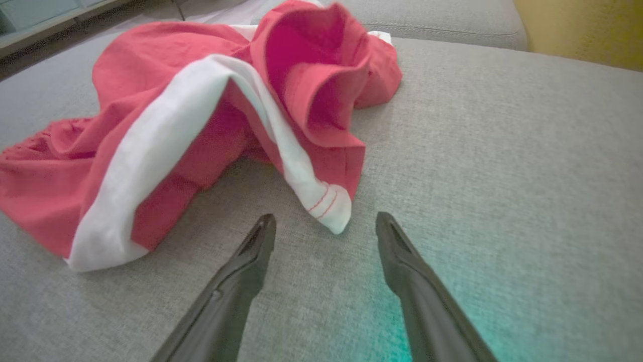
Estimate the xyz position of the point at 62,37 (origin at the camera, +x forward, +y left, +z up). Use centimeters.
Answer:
(162.1, 183.1, 115.2)

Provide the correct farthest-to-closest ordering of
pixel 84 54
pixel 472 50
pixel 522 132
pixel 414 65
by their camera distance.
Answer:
pixel 84 54
pixel 472 50
pixel 414 65
pixel 522 132

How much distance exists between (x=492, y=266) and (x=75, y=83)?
0.402 m

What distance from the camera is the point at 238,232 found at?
0.125 metres

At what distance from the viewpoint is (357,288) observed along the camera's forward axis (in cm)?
10.4

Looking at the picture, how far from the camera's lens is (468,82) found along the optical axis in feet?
0.634

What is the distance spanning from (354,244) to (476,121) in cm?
12.1

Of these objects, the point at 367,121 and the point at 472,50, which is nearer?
the point at 367,121

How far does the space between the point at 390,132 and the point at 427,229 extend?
7.1cm

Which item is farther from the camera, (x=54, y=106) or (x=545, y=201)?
(x=54, y=106)

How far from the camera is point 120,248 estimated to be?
10.3 centimetres

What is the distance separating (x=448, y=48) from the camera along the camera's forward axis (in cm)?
24.9

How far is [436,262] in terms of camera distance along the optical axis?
0.107m

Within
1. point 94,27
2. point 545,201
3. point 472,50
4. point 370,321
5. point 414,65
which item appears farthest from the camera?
point 94,27

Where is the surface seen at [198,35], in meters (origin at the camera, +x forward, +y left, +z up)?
(0.203, 0.103, 0.138)

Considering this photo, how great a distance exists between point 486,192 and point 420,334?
94mm

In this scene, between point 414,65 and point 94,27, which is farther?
point 94,27

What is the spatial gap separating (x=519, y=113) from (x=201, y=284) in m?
0.218

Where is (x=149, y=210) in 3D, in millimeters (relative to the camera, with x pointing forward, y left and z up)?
(117, 82, -4)

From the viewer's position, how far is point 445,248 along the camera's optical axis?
0.110m

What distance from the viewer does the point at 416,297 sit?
0.071 meters

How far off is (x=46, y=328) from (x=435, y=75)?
292 mm

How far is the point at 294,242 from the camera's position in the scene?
11.8cm
